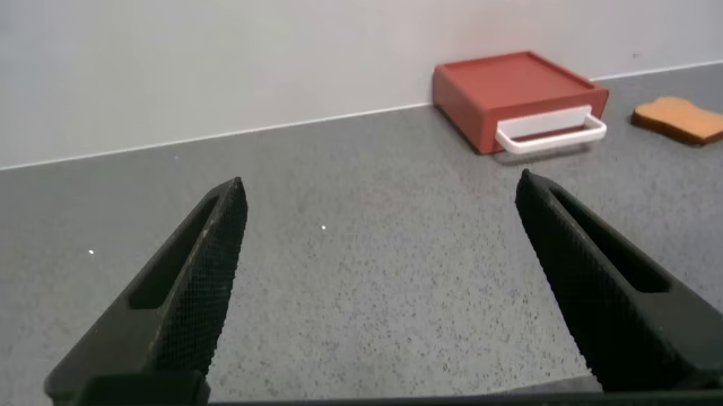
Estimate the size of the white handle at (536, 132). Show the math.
Physical span ≈ 15.6 cm
Opposite edges: (497, 139), (601, 121)
Apparent span = √((601 − 497)² + (139 − 121)²) = 106 px
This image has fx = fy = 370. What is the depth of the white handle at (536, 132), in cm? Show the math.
Distance from the camera = focal length × physical span / apparent span = 370 × 15.6 / 106 = 54.5 cm
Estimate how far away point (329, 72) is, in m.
0.687
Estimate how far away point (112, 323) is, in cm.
6.9
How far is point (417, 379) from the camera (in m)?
0.314
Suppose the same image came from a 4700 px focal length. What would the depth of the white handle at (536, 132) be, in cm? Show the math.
Distance from the camera = focal length × physical span / apparent span = 4700 × 15.6 / 106 = 691.7 cm
